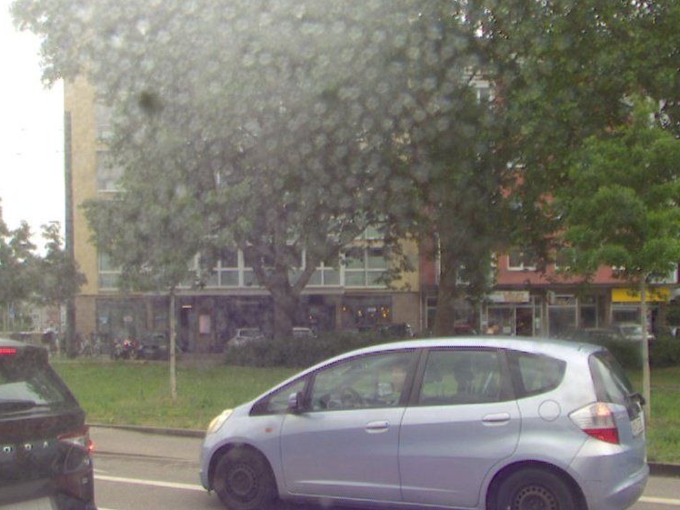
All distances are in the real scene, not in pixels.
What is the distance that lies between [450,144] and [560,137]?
6.92 meters

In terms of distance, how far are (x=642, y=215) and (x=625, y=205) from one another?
1059 millimetres

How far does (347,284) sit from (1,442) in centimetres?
4805

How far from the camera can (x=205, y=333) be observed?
50.3 metres

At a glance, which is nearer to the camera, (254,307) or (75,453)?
(75,453)

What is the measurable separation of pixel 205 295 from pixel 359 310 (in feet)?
35.7

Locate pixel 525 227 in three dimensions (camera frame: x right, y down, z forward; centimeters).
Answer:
(521, -71, 2616)

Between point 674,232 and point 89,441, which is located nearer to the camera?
point 89,441

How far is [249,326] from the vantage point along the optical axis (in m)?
51.8

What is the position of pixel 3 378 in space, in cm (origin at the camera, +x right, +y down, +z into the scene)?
(-161, 56, 410)

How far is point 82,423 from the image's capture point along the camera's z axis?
4161 mm

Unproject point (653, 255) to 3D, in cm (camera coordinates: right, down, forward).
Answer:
(454, 3, 1363)

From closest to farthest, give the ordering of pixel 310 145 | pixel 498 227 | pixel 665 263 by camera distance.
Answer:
pixel 665 263 < pixel 310 145 < pixel 498 227

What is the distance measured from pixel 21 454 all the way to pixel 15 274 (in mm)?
25017

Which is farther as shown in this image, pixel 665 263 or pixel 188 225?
pixel 188 225

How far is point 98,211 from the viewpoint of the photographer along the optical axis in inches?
1627

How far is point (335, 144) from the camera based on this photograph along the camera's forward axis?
26.8m

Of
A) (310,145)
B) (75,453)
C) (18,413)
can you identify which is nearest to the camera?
(18,413)

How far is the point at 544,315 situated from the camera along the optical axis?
5271cm

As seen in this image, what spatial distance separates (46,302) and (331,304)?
19.1 meters

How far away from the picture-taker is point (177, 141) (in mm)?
18843

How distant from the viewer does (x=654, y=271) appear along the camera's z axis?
562 inches

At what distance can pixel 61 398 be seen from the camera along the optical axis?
13.9 feet
